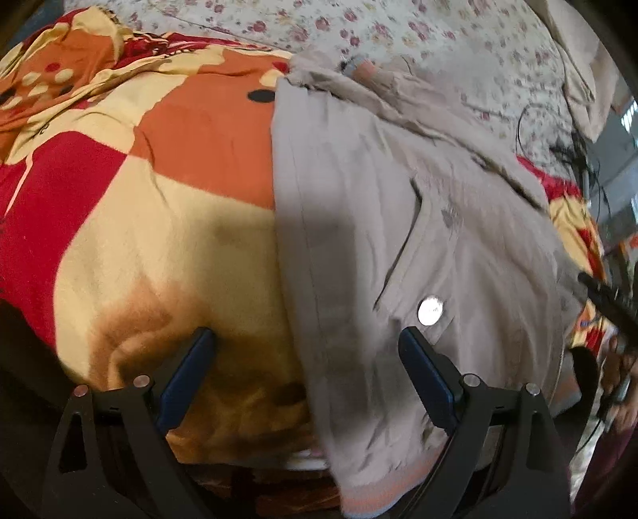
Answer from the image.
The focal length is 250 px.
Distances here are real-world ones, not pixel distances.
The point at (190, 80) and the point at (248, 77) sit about 61 mm from each other.
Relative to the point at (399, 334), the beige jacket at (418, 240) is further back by 22 mm.
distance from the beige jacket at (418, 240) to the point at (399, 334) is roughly 59 mm
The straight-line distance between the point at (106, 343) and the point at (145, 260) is 47 mm.
